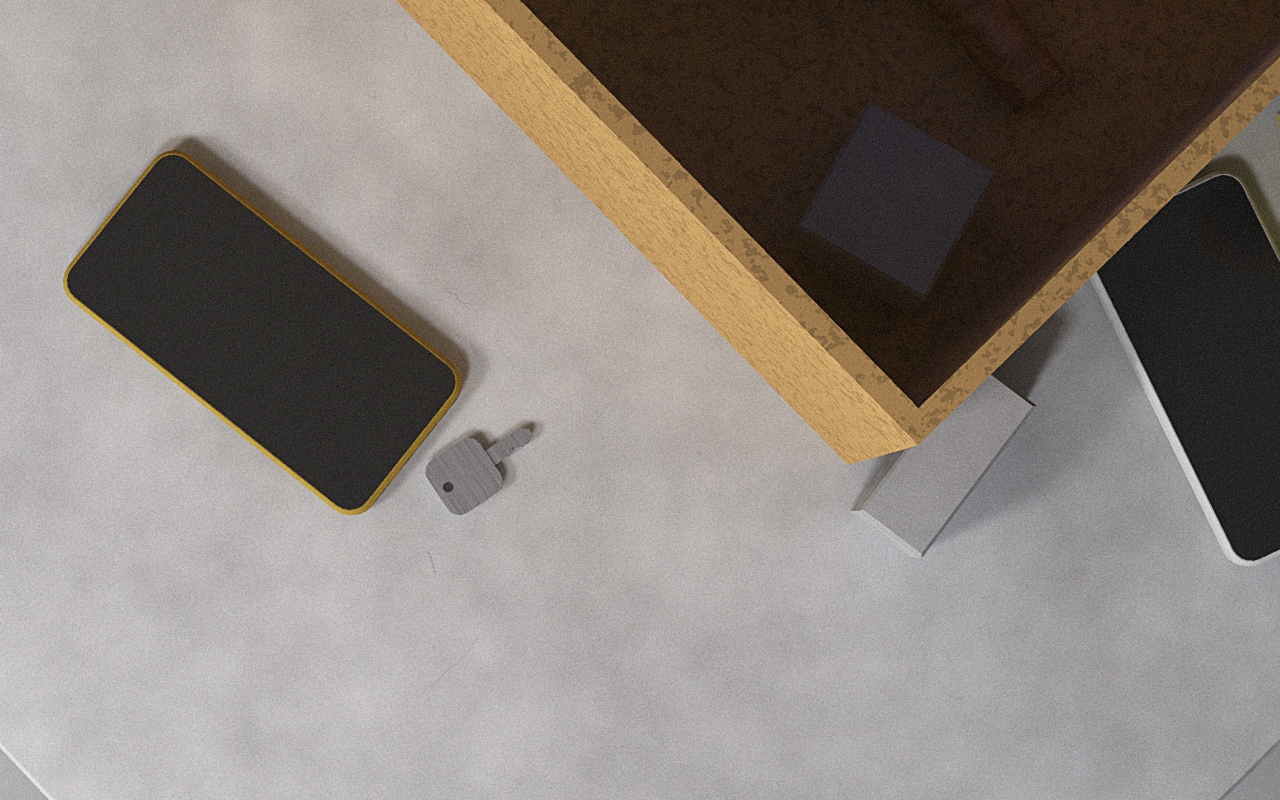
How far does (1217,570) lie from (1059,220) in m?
0.146

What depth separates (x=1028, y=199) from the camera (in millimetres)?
817

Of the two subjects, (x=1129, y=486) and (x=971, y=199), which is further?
(x=1129, y=486)

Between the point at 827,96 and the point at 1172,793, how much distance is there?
0.968 ft

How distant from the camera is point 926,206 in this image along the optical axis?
0.764 meters

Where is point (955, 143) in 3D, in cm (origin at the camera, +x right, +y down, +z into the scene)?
(12.1, -9.8, 81.9)

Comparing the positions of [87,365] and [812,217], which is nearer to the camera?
[812,217]

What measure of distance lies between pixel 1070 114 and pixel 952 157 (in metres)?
0.079

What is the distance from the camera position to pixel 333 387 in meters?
0.810

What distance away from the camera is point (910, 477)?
0.777m

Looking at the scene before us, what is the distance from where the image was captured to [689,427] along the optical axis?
81.6 cm

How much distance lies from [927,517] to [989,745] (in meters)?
0.098

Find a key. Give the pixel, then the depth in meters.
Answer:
(472,471), 0.812 meters

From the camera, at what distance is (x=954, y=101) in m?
0.820

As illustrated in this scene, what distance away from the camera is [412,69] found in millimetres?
825

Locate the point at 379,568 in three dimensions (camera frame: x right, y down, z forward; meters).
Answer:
(-0.099, 0.064, 0.814)

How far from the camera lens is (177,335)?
81.2cm
